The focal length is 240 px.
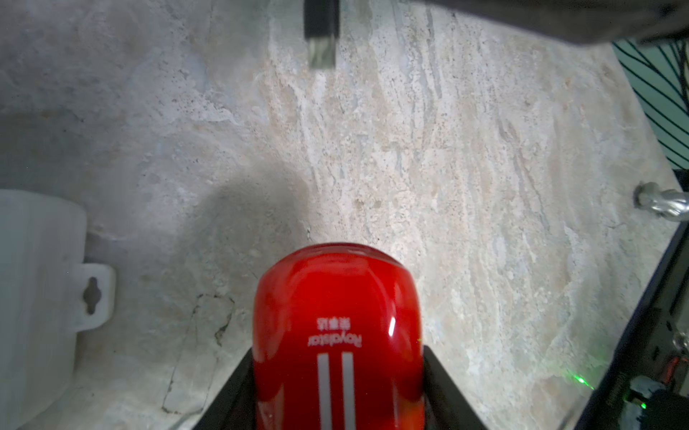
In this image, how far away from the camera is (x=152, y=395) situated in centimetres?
11.6

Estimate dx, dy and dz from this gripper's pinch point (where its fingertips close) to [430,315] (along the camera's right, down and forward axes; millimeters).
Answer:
(61, 12, 70)

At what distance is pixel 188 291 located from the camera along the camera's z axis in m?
0.124

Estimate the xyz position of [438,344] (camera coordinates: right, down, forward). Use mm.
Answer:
(68, 81, 165)

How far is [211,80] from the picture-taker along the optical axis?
0.136m

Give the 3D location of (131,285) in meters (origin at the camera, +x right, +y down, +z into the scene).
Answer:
(-0.101, 0.030, 0.116)

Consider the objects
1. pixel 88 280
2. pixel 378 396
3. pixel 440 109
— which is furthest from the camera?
pixel 440 109

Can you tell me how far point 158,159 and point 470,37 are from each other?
24.1cm

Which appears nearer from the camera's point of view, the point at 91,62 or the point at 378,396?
the point at 378,396

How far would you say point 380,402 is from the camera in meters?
0.066

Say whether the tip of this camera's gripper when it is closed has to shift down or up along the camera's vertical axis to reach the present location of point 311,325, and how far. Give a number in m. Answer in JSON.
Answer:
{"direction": "up", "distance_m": 0.023}

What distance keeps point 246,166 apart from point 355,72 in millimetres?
94

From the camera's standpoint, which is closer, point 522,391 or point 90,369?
point 90,369

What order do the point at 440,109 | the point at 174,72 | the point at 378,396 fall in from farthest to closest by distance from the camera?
the point at 440,109 > the point at 174,72 > the point at 378,396

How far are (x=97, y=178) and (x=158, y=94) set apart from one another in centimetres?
5.0

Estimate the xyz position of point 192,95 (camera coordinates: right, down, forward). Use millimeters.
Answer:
(-82, -64, 133)

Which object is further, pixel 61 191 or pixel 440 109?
pixel 440 109

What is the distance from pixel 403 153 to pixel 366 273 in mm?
120

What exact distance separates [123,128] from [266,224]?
84 millimetres

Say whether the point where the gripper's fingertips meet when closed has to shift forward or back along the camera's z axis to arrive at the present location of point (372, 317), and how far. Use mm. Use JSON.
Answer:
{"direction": "back", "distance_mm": 28}

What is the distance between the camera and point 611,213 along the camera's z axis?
0.768ft

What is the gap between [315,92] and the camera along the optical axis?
154 mm

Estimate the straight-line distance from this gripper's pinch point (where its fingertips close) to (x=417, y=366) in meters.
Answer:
0.033

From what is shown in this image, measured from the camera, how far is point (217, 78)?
0.137 m

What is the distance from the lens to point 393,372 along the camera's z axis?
0.067 meters

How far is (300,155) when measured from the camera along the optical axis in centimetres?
14.8

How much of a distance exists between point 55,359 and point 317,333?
0.114 meters
